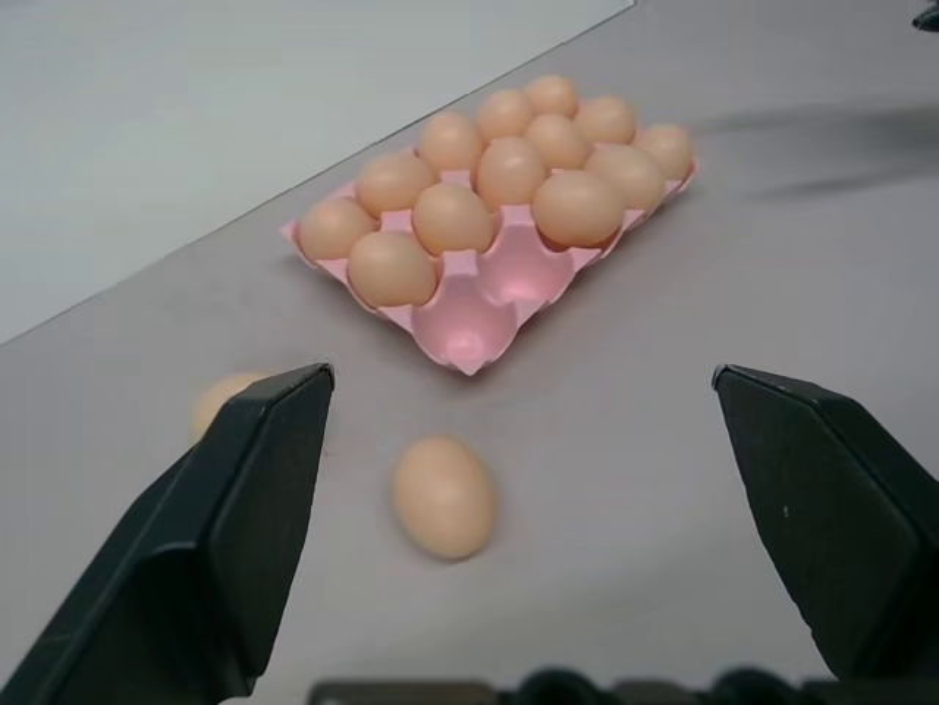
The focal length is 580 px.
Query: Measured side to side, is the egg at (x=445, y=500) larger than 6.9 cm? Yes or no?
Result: no
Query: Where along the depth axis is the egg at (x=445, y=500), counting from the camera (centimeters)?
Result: 20.1 cm
